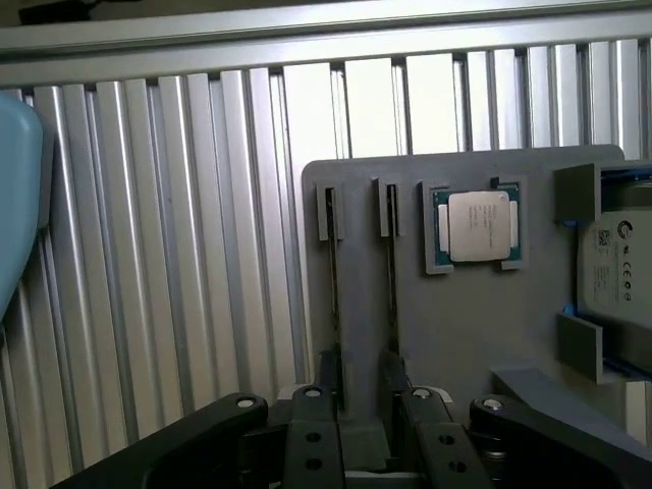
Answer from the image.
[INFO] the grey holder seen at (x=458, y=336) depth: 262 mm.
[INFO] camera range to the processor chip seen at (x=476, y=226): 243 mm.
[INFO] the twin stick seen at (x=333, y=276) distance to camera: 257 mm.
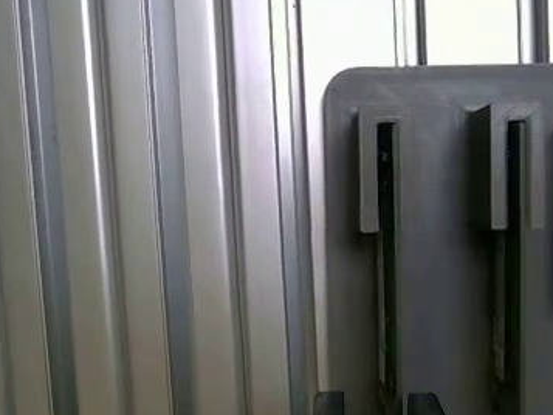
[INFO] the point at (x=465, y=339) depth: 188 mm.
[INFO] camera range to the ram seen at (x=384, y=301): 187 mm.
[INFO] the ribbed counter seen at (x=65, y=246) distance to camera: 207 mm.
